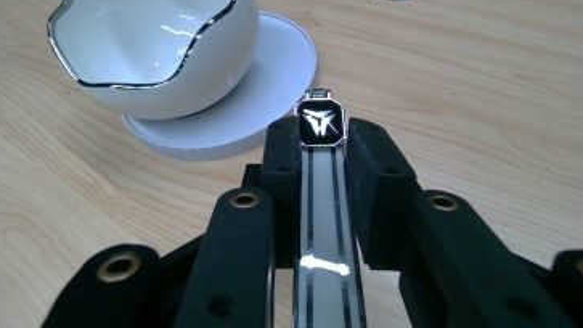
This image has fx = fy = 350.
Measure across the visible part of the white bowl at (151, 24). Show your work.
Real size ≈ 13.4 cm
Opposite edges: (48, 30), (256, 30)
Size in pixels = 256 - 48 = 208 px
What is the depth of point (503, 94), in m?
0.258
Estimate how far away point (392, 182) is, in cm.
7.5
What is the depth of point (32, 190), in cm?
25.5
